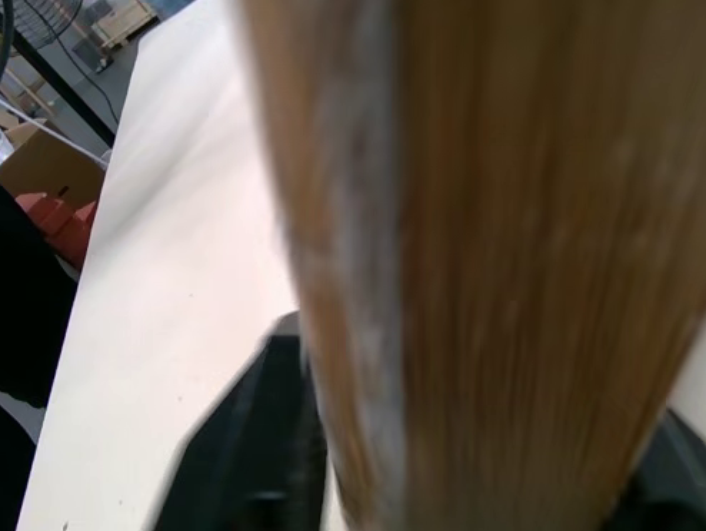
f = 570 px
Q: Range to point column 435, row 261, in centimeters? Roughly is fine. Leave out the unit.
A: 5
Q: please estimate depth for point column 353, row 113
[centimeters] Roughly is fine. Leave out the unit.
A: 4
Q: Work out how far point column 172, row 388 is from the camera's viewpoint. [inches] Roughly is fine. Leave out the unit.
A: 7
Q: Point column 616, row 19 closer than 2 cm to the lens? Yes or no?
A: no
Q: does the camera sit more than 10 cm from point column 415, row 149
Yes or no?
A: no
